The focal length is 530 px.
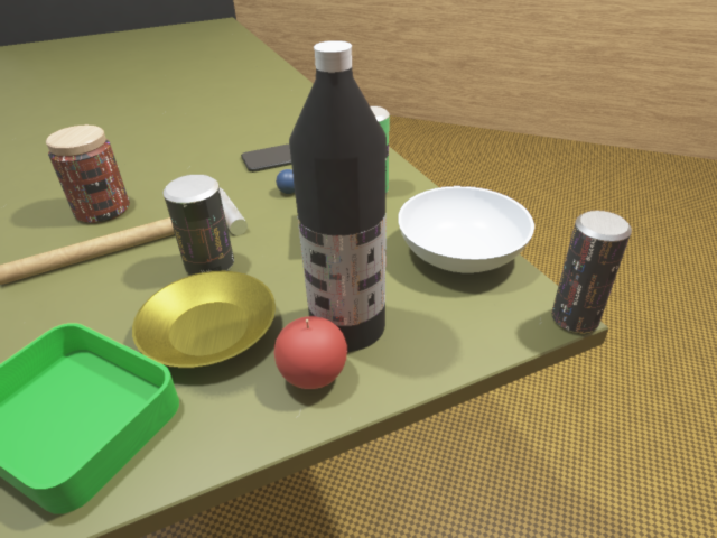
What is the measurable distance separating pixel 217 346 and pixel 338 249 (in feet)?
0.65

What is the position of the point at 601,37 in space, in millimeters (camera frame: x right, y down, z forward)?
(1162, -1108, 2524)

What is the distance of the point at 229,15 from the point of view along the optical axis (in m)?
1.88

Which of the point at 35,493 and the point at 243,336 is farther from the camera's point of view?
the point at 243,336

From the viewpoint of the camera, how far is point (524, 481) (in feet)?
4.28

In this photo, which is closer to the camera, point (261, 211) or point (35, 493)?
point (35, 493)

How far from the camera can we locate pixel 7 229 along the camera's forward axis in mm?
804

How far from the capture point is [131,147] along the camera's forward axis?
102.8cm

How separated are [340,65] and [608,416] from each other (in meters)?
1.37

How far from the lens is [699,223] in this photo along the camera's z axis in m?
2.18

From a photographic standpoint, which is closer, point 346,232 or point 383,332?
point 346,232

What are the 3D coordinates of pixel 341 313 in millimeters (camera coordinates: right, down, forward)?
(-18, 46, 548)

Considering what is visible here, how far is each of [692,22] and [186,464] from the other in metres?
2.80

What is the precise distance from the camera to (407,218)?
730mm

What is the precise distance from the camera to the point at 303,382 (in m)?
0.51

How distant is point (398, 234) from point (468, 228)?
102mm

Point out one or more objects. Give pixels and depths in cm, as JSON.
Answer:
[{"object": "ball", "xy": [286, 182], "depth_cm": 83.9}, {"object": "bowl", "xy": [465, 228], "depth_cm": 76.0}, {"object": "plate", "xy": [203, 318], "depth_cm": 62.7}, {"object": "can", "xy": [199, 223], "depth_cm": 63.9}]

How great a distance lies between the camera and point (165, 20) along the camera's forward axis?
1.80m
